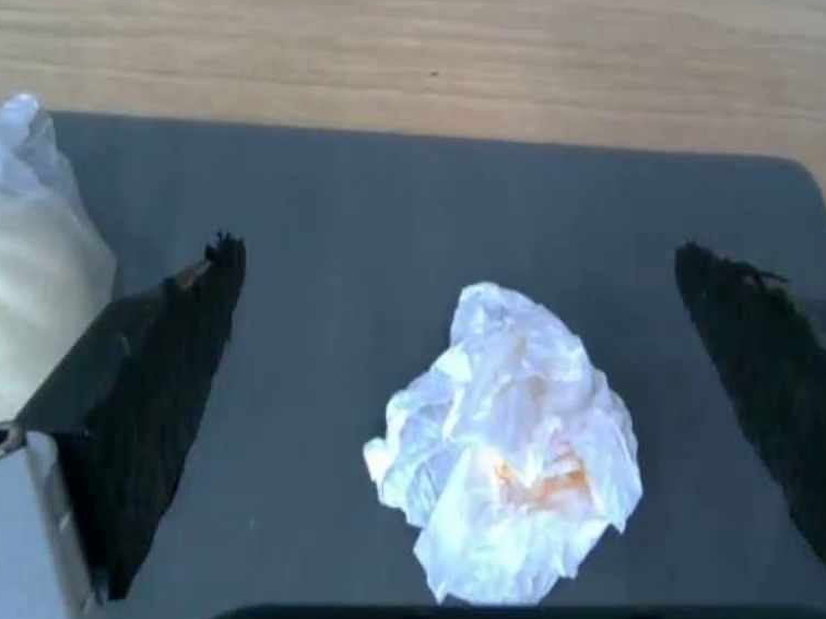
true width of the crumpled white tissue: 8 cm
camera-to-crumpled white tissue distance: 16 cm
